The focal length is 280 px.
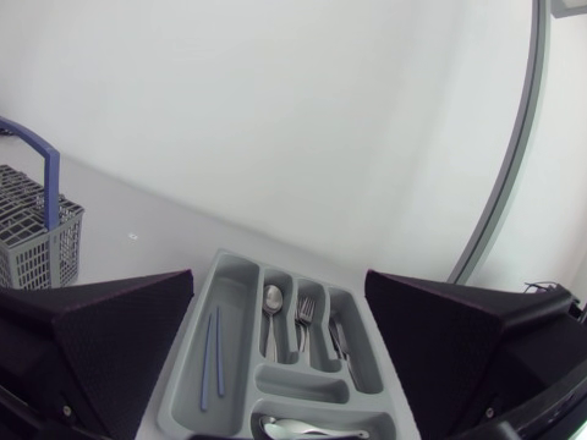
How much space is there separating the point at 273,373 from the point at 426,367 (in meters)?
0.285

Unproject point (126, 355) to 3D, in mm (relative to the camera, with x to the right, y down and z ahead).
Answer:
(-46, 39, 61)

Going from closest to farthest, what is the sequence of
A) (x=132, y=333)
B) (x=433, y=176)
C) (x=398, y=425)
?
(x=132, y=333) < (x=398, y=425) < (x=433, y=176)

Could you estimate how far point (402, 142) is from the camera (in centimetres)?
75.2

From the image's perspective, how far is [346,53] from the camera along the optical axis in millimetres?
664

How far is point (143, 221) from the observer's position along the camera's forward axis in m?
0.580

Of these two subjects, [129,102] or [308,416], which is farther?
[129,102]

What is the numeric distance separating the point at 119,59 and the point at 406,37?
0.877 meters

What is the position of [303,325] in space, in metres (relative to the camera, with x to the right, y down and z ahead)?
(0.019, 0.187, 0.466)

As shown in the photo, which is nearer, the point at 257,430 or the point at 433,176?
the point at 257,430

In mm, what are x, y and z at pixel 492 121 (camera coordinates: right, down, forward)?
(692, -327, 737)

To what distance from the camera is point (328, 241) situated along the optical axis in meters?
0.835

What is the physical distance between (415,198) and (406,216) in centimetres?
6.4

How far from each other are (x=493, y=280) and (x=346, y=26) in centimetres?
109.1

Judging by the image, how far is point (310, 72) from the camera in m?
0.679

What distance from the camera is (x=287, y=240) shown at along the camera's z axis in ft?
2.712

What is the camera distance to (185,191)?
2.506 ft

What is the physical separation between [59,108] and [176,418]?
39.17 inches

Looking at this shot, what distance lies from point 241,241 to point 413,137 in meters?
0.578

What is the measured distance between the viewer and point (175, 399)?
21.8cm

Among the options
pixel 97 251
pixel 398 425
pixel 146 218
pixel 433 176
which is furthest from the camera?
pixel 433 176

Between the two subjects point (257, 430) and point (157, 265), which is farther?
point (157, 265)

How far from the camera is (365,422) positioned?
11.33 inches
